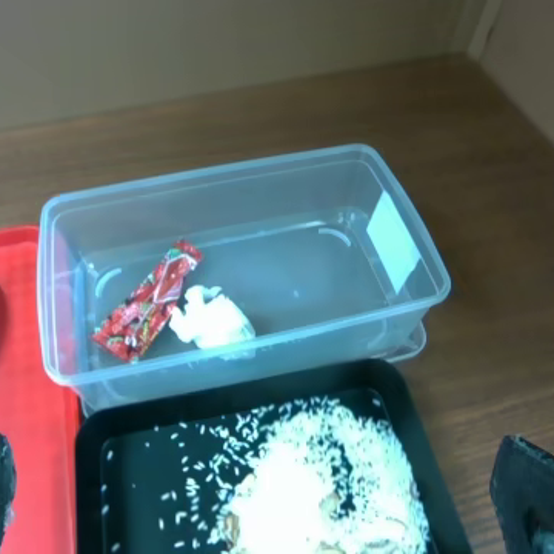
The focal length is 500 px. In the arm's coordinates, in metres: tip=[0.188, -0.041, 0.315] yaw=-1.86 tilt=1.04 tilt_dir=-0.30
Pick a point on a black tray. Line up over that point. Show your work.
Black tray: pixel (139, 474)
Going straight down, the gripper lands: below the picture
Offset right in the picture ≈ -0.086 m
Offset up in the picture ≈ 0.072 m
Picture right, in the arm's axes = (cos(yaw), sin(yaw)) = (cos(-1.86), sin(-1.86)) = (-0.285, -0.958)
Picture up, in the arm's axes = (-sin(yaw), cos(yaw)) = (0.958, -0.285)
Move = offset right × picture right + offset up × picture up = -0.086 × (-0.285, -0.958) + 0.072 × (0.958, -0.285) = (0.093, 0.062) m
Goal = tip + move = (0.188, -0.041) + (0.093, 0.062) = (0.281, 0.021) m
Distance to move = √(0.093² + 0.062²) = 0.112 m
Lined up to begin with (within 0.02 m)? 0.112 ≥ 0.02, so no
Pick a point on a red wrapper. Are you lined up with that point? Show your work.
Red wrapper: pixel (125, 336)
Going straight down, the gripper lands: below the picture
Offset right in the picture ≈ -0.112 m
Offset up in the picture ≈ 0.189 m
Picture right, in the arm's axes = (cos(yaw), sin(yaw)) = (cos(-1.86), sin(-1.86)) = (-0.285, -0.958)
Picture up, in the arm's axes = (-sin(yaw), cos(yaw)) = (0.958, -0.285)
Move = offset right × picture right + offset up × picture up = -0.112 × (-0.285, -0.958) + 0.189 × (0.958, -0.285) = (0.213, 0.053) m
Goal = tip + move = (0.188, -0.041) + (0.213, 0.053) = (0.401, 0.012) m
Distance to move = √(0.213² + 0.053²) = 0.219 m
Lined up (within 0.02 m)? 0.219 ≥ 0.02, so no
